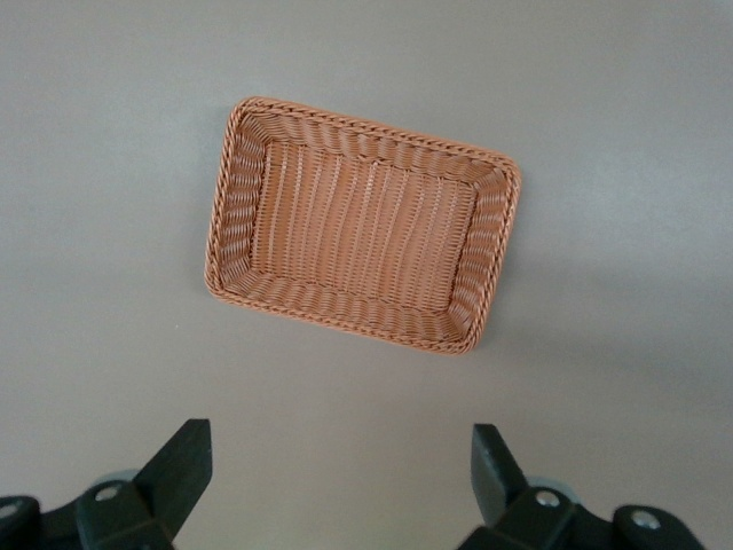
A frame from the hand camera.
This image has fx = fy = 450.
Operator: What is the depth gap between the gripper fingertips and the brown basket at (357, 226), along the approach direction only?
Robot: about 42.1 cm
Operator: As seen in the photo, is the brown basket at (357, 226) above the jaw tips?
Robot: yes
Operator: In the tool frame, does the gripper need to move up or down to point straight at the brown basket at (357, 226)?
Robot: up
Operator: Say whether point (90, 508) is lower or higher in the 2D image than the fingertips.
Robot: lower
